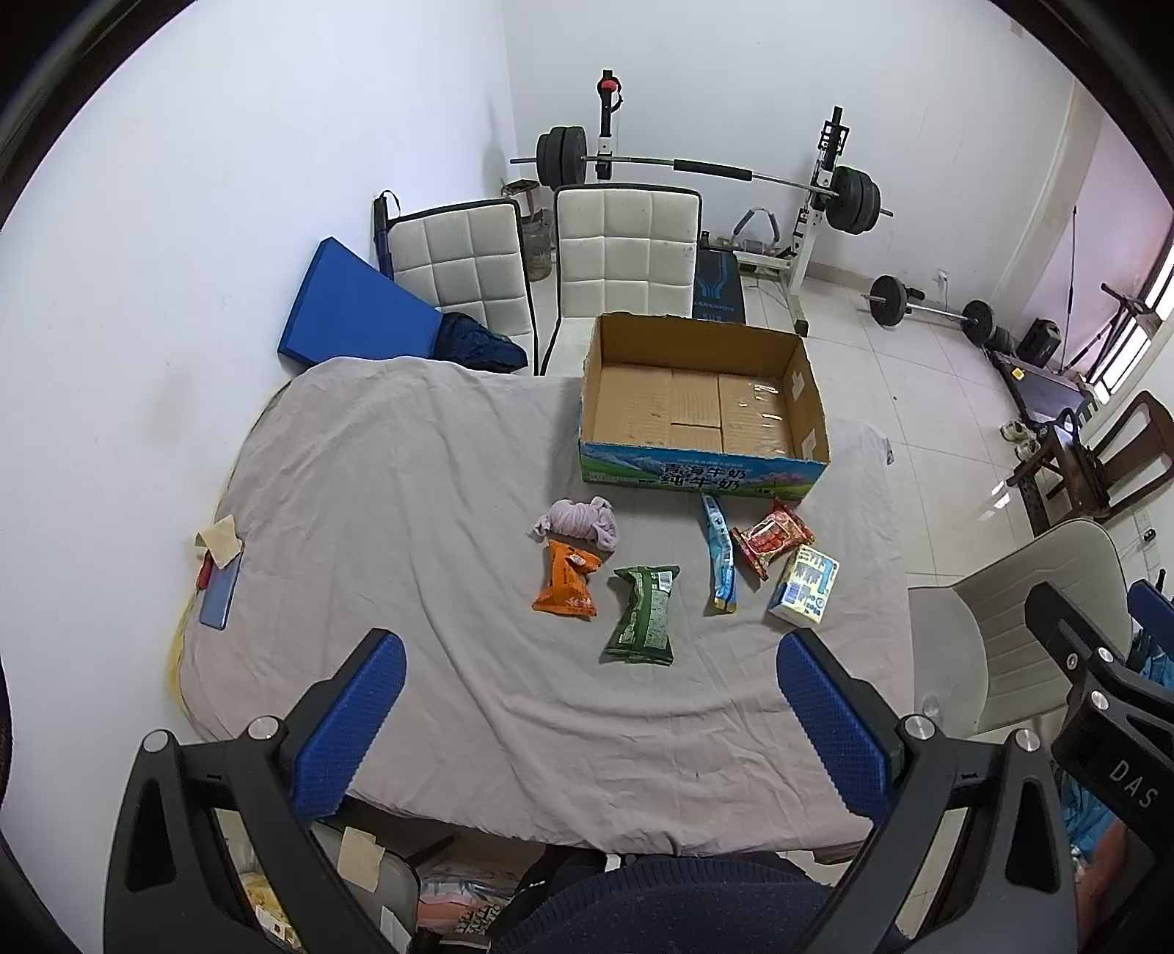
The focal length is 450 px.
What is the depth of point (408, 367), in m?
0.755
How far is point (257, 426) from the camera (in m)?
0.686
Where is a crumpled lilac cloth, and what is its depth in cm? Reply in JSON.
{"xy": [580, 519], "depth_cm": 56.6}
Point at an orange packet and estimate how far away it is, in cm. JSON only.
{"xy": [566, 580], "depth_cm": 53.3}
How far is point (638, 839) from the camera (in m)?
0.397
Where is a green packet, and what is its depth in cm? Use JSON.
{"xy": [643, 615], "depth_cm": 50.2}
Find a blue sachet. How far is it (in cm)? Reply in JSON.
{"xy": [720, 562], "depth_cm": 55.8}
